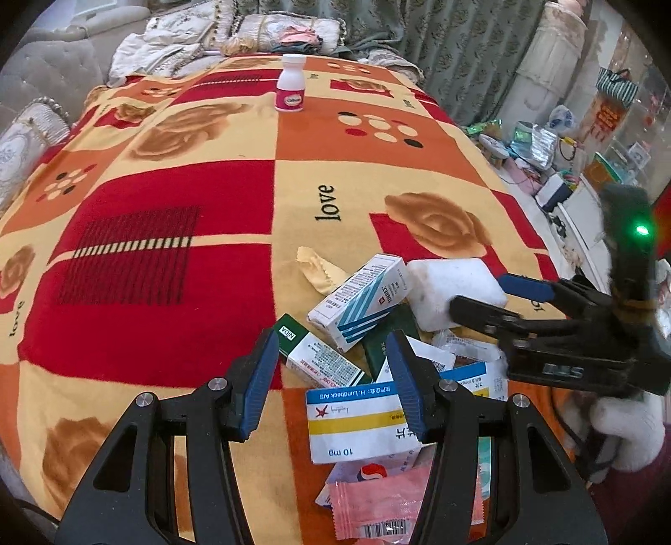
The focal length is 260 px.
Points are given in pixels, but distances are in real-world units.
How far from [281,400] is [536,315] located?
28.6cm

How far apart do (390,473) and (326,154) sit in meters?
0.342

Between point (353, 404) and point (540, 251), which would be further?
point (540, 251)

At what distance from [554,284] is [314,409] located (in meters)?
0.216

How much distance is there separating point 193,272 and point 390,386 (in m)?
0.173

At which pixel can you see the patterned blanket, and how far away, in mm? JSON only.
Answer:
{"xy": [168, 272], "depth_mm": 190}

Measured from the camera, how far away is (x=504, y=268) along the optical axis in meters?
0.261

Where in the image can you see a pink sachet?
(378, 503)

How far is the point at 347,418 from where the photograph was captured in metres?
0.121

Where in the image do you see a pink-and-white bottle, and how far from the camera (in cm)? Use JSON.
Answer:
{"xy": [290, 83], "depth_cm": 33.9}

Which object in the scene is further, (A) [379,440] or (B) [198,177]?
(B) [198,177]

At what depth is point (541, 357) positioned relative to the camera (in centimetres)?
9.5

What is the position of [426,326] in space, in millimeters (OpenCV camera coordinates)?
(70, 39, 181)

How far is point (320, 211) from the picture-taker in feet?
0.841

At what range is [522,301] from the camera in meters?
0.239

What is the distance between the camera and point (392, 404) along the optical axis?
0.406 ft

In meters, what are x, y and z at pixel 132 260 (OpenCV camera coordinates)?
(-0.186, -0.013, 0.188)

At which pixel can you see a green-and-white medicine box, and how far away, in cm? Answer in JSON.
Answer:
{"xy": [323, 356], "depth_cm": 15.9}

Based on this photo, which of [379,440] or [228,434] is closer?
[228,434]

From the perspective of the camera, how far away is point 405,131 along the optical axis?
39.9 centimetres

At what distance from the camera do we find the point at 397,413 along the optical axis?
0.398 feet
